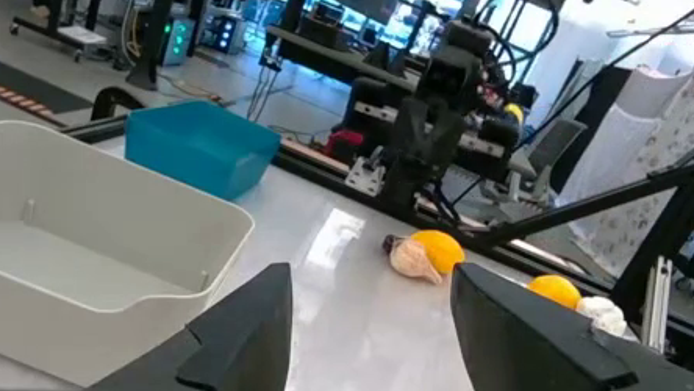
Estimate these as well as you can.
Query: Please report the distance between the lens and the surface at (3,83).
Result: 2.57 meters
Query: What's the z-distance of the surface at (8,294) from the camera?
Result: 0.25 meters
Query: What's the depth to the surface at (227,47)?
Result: 3.98 meters
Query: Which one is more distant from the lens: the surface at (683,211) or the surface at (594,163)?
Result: the surface at (594,163)
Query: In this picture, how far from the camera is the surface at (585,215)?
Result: 0.72 meters
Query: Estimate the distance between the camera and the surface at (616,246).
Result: 3.26 meters
